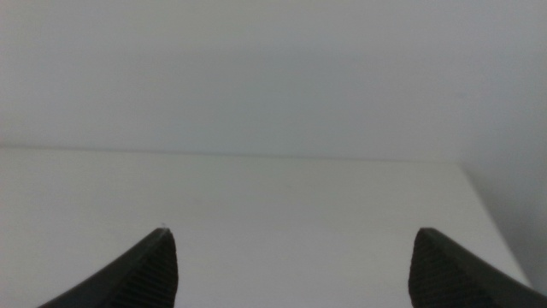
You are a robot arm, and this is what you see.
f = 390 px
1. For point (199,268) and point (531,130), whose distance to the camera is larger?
point (531,130)
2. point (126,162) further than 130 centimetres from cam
no
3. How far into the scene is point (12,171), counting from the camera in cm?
58.0 centimetres
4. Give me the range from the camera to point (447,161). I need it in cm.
62.3 centimetres
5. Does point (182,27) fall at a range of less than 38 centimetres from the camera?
no
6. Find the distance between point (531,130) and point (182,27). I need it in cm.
54.0 centimetres
